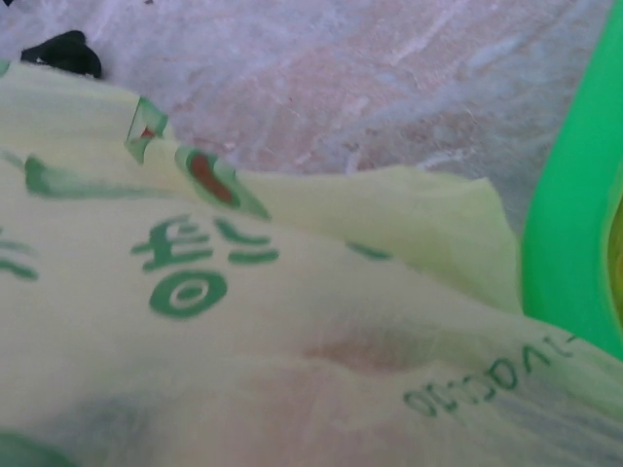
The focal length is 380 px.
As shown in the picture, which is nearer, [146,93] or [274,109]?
[274,109]

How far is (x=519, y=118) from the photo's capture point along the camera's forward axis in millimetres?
203

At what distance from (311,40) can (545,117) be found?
0.532 feet

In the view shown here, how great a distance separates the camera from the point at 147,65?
309 millimetres

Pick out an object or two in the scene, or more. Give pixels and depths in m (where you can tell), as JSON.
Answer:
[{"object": "green basket", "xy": [568, 243]}, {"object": "striped sock", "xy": [63, 53], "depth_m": 0.323}, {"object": "printed bag film", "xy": [244, 321]}]

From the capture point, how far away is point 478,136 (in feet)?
0.675

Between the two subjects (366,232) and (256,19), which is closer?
(366,232)

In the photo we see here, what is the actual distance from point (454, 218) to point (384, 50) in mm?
136

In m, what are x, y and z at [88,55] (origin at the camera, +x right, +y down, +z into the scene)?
(-0.188, -0.147, 0.311)

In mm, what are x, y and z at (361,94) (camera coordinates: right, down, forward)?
(29, -87, 238)

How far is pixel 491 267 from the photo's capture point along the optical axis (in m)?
0.158

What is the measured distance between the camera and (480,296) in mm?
153

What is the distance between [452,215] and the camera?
0.573ft

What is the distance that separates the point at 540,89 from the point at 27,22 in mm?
482

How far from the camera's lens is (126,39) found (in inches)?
13.11

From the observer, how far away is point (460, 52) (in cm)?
23.1

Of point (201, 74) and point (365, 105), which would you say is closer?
point (365, 105)

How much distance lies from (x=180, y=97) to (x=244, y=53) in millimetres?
59
